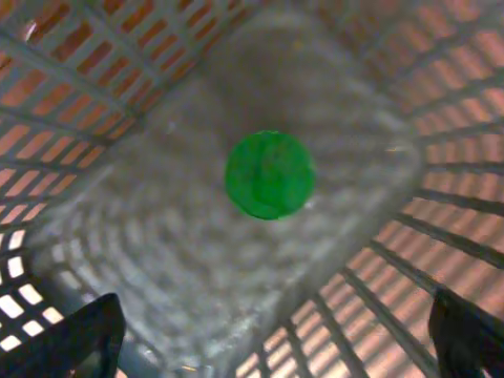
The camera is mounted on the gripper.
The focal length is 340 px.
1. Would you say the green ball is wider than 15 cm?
No
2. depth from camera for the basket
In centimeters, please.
25.4
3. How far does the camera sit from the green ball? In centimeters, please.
24.8
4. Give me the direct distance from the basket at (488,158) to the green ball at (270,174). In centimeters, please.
16.4
